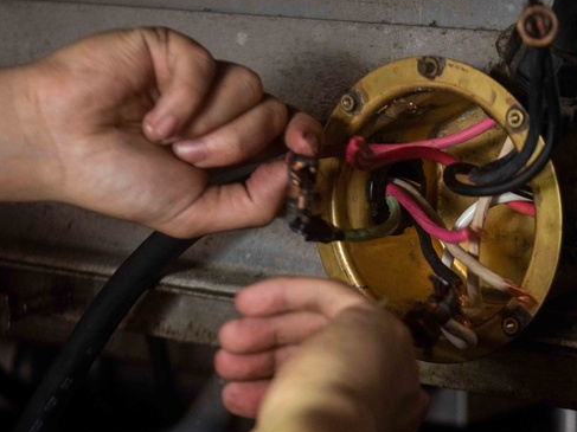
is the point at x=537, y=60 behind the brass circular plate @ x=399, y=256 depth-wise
no
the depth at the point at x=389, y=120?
32 in
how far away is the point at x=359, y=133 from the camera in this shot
32 in
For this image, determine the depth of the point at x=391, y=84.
31 in
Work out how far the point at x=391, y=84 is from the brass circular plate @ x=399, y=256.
4 in
